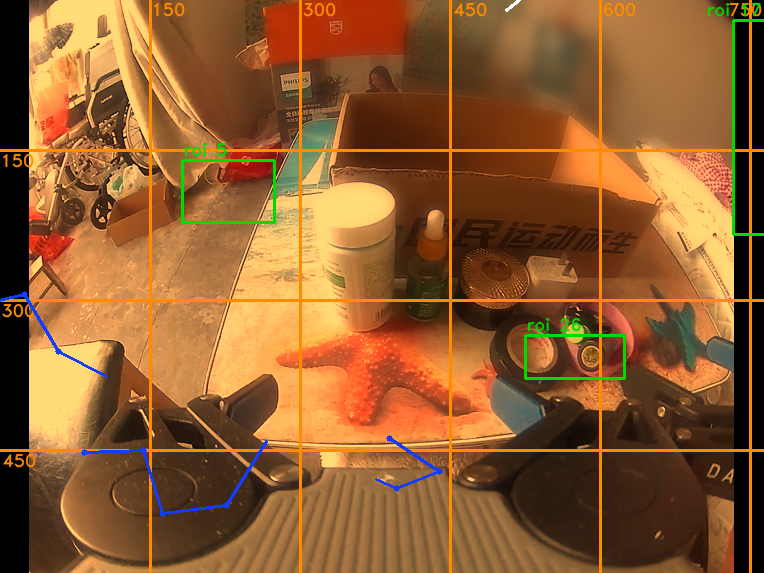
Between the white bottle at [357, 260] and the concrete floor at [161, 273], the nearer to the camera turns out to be the white bottle.
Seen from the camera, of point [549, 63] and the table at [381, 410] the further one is point [549, 63].
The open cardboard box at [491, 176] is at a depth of 21.3 centimeters.
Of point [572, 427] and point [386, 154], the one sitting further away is point [386, 154].
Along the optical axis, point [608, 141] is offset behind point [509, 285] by 130.5 centimeters.
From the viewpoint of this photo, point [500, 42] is 121.9 centimeters away.
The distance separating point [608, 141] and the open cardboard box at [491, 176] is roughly 211.8 centimeters.
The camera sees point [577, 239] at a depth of 26.0 centimeters.
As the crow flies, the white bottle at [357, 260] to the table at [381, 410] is 10.6 centimeters.
